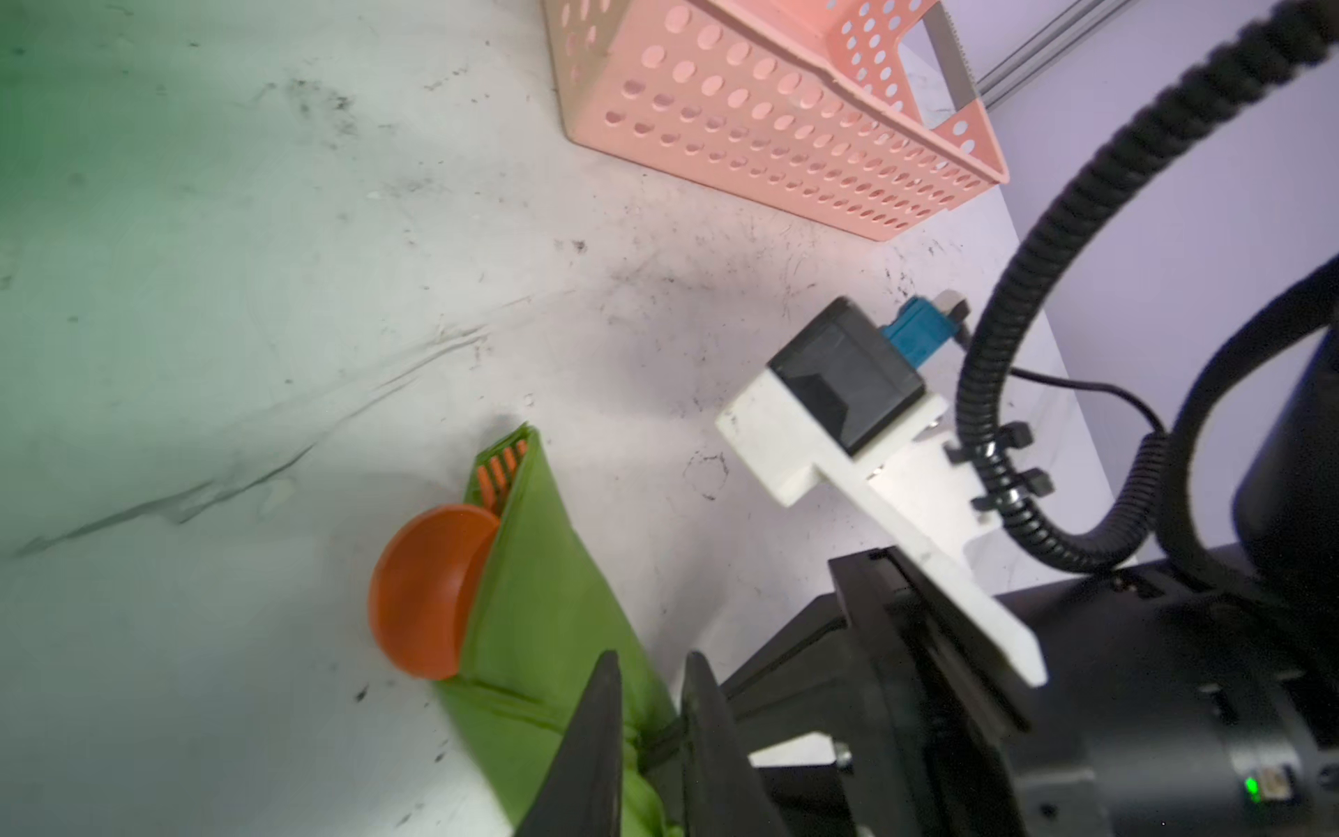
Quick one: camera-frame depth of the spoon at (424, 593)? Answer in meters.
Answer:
About 0.127 meters
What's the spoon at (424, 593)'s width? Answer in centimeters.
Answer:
About 2.8 centimeters
